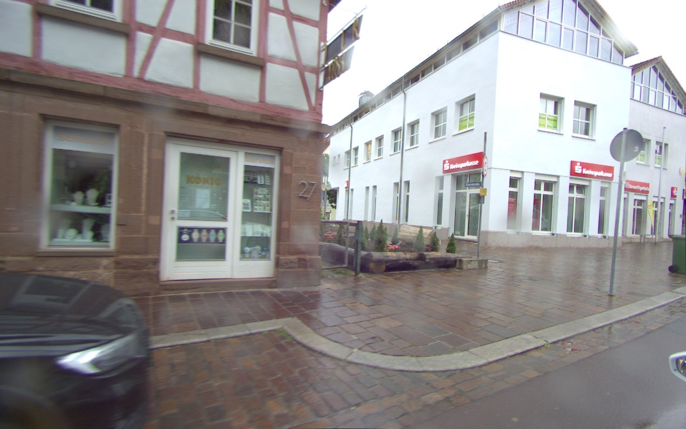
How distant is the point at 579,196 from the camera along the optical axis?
17.5 m

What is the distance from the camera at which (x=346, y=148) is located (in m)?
32.5

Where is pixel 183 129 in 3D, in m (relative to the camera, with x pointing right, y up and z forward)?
(-2.50, 1.29, 5.44)

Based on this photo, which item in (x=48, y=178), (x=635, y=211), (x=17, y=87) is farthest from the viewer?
(x=635, y=211)

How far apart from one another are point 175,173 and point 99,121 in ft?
3.93

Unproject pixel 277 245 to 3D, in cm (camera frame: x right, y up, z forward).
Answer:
(-120, -48, 617)

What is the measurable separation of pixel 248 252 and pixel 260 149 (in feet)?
5.75

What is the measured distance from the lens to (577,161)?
16.7m

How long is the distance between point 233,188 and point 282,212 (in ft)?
3.04

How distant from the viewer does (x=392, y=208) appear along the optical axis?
23.6m

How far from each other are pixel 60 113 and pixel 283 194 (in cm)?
325

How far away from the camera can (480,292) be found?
49.9 feet

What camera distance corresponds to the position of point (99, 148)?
5096mm

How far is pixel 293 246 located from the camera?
6275 millimetres

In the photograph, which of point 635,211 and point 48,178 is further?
point 635,211

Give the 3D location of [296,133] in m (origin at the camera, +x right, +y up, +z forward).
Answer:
(-0.87, 1.43, 6.26)

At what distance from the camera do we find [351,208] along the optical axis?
3039 centimetres

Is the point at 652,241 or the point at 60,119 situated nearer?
the point at 60,119

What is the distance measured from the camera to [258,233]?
21.0 ft

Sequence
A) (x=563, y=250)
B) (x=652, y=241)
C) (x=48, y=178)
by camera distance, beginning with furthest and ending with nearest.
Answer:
1. (x=652, y=241)
2. (x=563, y=250)
3. (x=48, y=178)

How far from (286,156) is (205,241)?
75.6 inches

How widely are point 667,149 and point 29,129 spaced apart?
32.9 m

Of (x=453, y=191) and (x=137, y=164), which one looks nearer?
(x=137, y=164)
